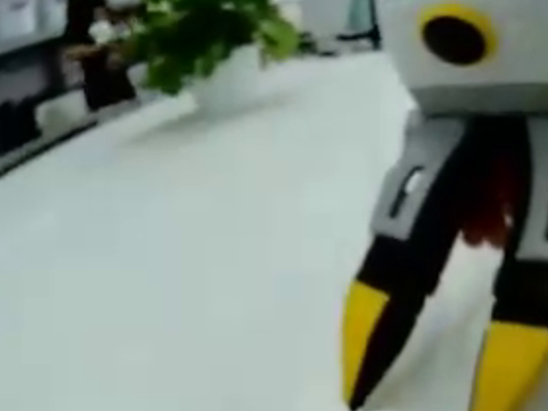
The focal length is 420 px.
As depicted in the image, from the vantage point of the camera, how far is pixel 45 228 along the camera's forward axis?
455 mm

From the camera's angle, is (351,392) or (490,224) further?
(490,224)

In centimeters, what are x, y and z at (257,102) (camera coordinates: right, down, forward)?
(-4.2, -21.8, 87.4)

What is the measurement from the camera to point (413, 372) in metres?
0.163

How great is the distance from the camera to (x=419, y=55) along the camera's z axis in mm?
136

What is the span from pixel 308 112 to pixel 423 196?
1.815 feet

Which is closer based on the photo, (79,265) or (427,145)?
(427,145)

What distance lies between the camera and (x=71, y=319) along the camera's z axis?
0.263 meters

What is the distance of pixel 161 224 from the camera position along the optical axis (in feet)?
1.234

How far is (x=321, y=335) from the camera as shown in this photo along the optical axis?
0.199 meters

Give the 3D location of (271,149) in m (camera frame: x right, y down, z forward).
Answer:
(-0.005, -0.070, 0.521)

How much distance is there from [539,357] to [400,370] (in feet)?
0.250

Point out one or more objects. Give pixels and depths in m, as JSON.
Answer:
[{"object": "plant", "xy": [200, 24], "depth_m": 0.705}]

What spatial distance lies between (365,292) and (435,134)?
0.073 meters

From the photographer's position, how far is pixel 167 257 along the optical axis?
313 mm

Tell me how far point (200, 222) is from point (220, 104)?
1.626ft

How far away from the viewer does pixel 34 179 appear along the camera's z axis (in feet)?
2.466
